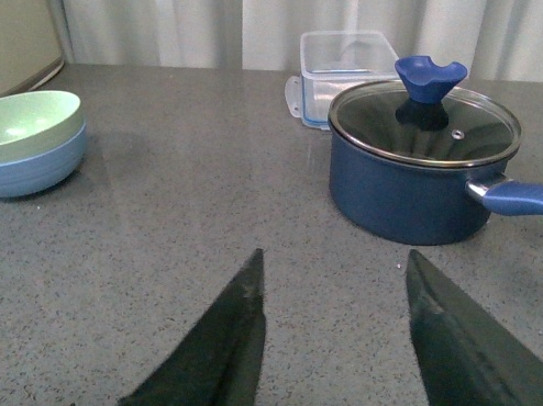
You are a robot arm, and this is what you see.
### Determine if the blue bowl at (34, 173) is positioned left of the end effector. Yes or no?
yes

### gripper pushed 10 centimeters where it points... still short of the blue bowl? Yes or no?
yes

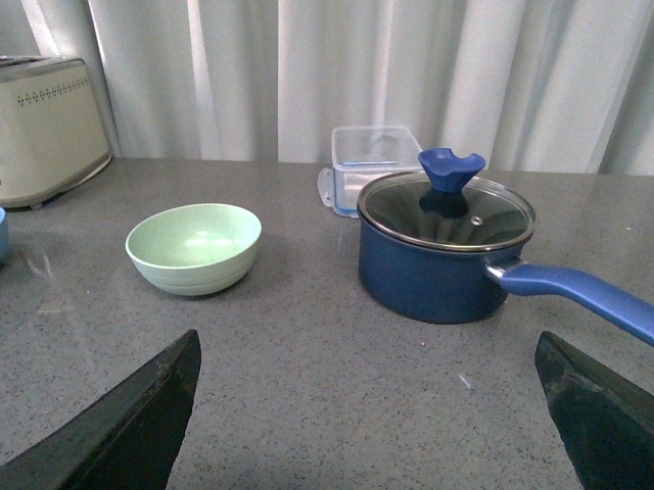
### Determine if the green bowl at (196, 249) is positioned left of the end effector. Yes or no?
yes

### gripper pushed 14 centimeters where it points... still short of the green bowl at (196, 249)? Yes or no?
yes

